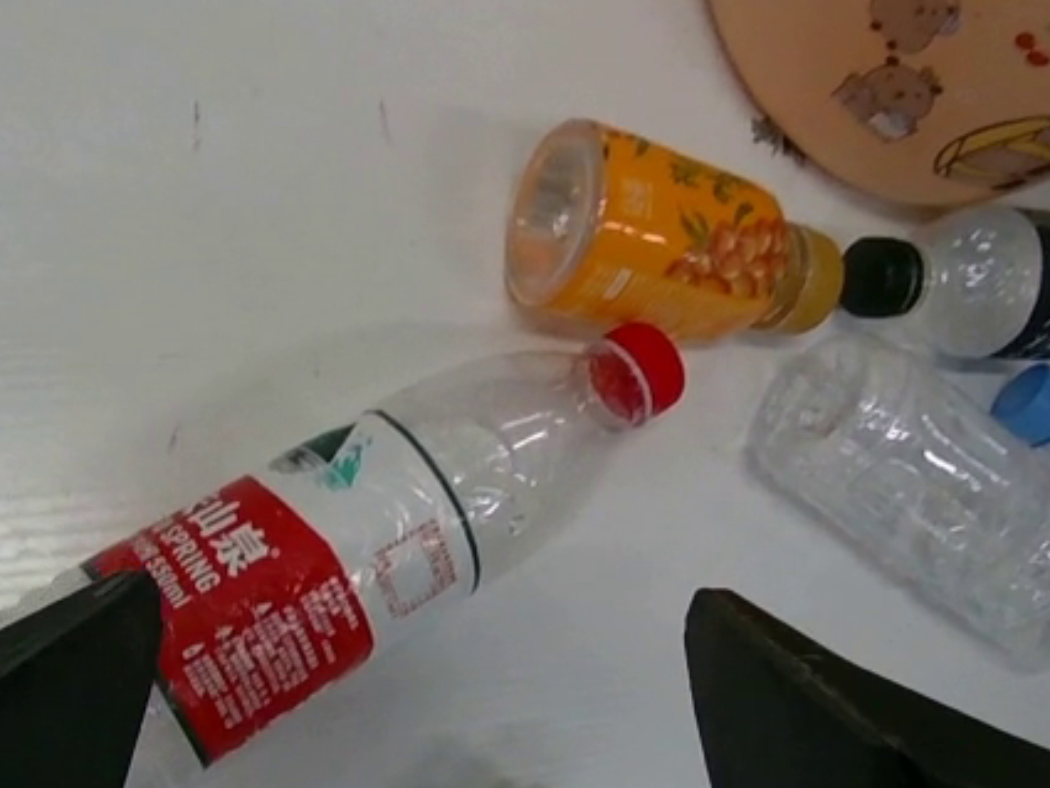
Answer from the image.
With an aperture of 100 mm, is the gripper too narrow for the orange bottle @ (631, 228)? No
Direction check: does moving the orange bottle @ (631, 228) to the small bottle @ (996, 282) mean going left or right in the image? right
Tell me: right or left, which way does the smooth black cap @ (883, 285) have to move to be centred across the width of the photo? left
